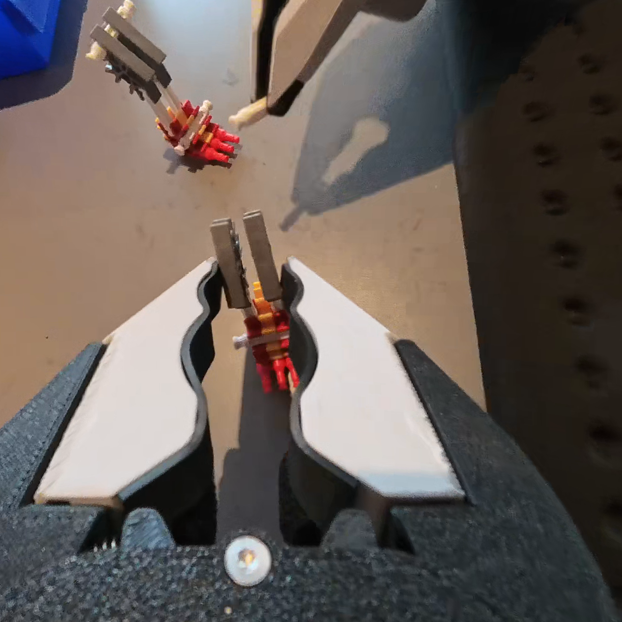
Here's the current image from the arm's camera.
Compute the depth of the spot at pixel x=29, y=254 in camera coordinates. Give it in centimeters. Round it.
22 centimeters
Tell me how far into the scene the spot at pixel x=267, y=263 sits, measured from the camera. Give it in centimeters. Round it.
13 centimeters
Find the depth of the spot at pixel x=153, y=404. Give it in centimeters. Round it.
7 centimeters
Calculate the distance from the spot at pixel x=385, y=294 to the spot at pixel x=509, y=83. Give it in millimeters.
104 millimeters
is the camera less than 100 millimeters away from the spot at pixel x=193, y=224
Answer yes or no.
no
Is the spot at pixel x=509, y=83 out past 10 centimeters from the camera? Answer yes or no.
yes
